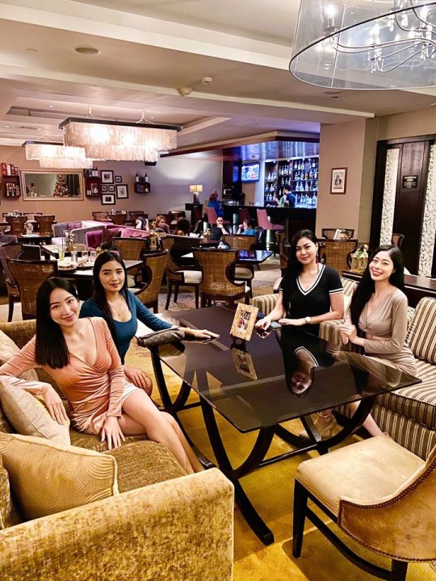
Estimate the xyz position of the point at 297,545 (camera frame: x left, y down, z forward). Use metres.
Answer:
(-0.34, 1.08, 1.83)

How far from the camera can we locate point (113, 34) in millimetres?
3502

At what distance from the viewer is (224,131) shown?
9.48 m

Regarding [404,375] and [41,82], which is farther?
[41,82]

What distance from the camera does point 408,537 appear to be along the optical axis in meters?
1.44

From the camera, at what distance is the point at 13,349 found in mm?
2172

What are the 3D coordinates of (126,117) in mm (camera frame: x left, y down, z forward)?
(1905, -3601, 8984)

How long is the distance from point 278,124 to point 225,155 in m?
4.97

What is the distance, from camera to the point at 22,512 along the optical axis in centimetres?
124

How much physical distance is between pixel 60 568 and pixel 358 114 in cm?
732

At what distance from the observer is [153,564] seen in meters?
1.19

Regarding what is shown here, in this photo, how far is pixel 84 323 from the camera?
2.09m

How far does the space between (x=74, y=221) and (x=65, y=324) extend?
12.3 metres

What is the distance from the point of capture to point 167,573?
122 cm

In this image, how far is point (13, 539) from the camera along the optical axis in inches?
40.3

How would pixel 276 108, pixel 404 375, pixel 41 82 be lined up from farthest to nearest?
pixel 276 108
pixel 41 82
pixel 404 375

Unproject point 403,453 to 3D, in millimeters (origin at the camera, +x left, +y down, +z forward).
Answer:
(-785, 692, 1830)

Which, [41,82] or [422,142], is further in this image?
[422,142]

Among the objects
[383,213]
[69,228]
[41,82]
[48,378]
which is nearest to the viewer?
[48,378]

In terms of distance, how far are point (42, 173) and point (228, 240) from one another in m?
8.62

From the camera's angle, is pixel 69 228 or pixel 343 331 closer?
pixel 343 331

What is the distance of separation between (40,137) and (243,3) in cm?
936

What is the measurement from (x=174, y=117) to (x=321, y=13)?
7.68 m
